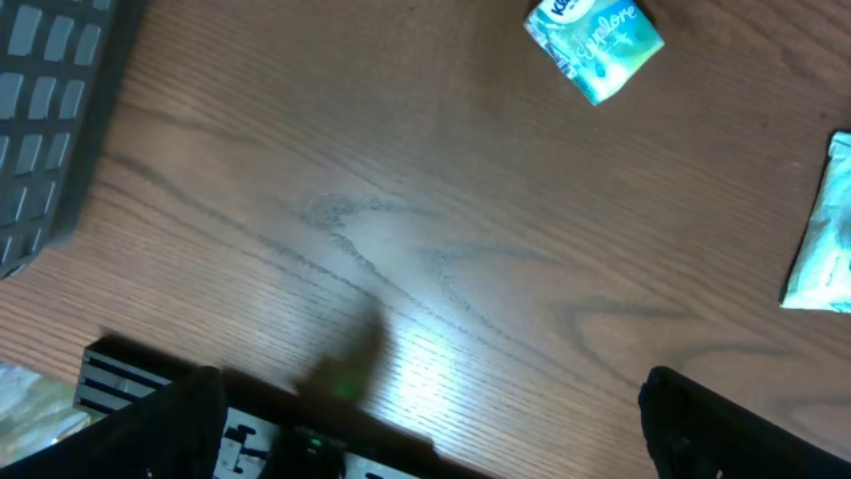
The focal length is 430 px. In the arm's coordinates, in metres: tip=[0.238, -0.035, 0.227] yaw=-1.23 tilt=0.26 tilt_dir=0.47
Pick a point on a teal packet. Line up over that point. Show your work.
Teal packet: at (599, 37)
Spot straight below the gripper: (436, 222)
Error right in the image ≈ 0.099 m
Error up in the image ≈ 0.125 m
Image right, in the arm's axes = (cos(yaw), sin(yaw)) = (cos(-1.23), sin(-1.23)) = (0.334, -0.942)
Image up, in the arm's axes = (-sin(yaw), cos(yaw)) = (0.942, 0.334)
Move = error right × image right + error up × image up = 0.099 × (0.334, -0.942) + 0.125 × (0.942, 0.334) = (0.151, -0.052) m
Target = tip + move = (0.238, -0.035) + (0.151, -0.052) = (0.389, -0.087) m
Distance to move = √(0.151² + (-0.052)²) = 0.160 m
Lined up to begin with (within 0.02 m)? 0.160 ≥ 0.02, so no
